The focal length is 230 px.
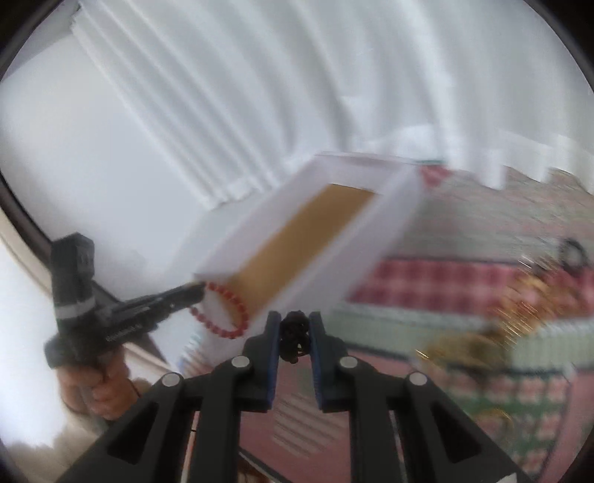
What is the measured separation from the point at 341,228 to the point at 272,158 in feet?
1.328

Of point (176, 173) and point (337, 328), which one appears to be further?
point (176, 173)

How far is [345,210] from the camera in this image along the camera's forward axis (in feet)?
1.703

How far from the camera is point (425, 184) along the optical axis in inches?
16.82

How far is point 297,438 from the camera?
24.8cm

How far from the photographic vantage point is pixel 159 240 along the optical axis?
961mm

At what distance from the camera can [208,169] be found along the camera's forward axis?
909 mm

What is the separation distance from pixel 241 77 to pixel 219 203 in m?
0.676

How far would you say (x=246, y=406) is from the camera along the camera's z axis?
6.3 cm

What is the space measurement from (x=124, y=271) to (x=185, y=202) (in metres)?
0.458

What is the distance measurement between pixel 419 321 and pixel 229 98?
0.748 meters

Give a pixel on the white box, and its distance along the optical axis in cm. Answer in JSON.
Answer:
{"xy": [371, 238], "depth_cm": 35.0}

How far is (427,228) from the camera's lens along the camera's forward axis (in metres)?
0.361

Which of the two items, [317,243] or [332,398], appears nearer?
[332,398]

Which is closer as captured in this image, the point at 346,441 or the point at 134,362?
the point at 346,441

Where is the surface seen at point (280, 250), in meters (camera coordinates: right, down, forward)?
(-0.032, -0.014, 0.559)

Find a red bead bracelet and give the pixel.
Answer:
[223, 312]

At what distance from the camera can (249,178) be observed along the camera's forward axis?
84.4 centimetres

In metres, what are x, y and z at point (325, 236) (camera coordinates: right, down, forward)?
(0.070, -0.044, 0.501)
